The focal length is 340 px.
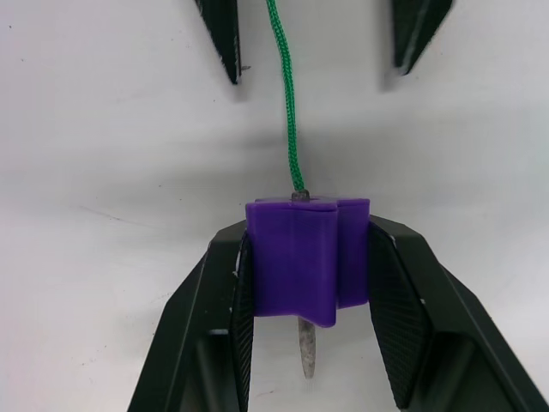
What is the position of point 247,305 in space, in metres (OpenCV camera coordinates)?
(-0.006, 0.022, 0.073)

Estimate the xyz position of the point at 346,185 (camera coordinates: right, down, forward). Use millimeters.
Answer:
(23, -6, 107)

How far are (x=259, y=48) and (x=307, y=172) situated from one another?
0.137ft

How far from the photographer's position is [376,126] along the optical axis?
0.11 m

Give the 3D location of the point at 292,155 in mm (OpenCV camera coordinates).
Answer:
(5, -15, 106)

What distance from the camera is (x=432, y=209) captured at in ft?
0.37

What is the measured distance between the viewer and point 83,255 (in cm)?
10.2

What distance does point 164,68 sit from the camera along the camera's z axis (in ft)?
0.34

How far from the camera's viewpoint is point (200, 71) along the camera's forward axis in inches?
4.09

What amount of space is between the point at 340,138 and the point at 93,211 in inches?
3.16

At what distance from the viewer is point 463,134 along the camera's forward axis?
0.11m

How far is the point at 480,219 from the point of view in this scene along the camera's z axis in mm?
115

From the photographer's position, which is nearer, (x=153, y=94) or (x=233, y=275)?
(x=233, y=275)

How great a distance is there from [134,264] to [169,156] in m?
0.04

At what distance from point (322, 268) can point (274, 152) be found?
0.04 metres

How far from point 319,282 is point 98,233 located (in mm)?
69

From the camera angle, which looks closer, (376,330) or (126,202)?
(376,330)

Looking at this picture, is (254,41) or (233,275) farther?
(254,41)

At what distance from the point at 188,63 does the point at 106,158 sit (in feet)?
0.13

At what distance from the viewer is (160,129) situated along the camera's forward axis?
0.10 meters

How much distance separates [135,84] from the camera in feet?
0.34
